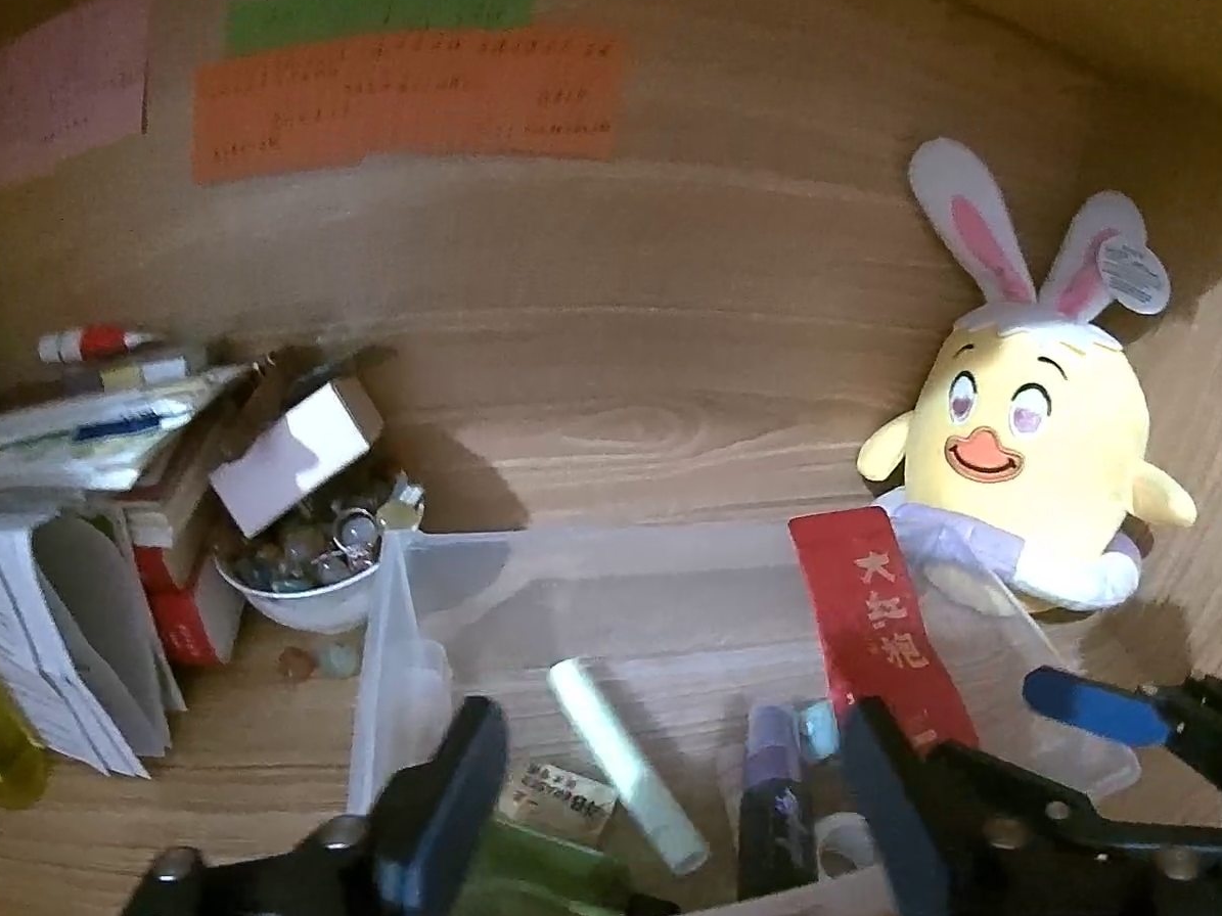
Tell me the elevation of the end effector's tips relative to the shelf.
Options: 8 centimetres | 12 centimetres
12 centimetres
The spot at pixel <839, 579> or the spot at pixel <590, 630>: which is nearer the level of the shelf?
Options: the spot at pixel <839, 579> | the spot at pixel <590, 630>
the spot at pixel <590, 630>
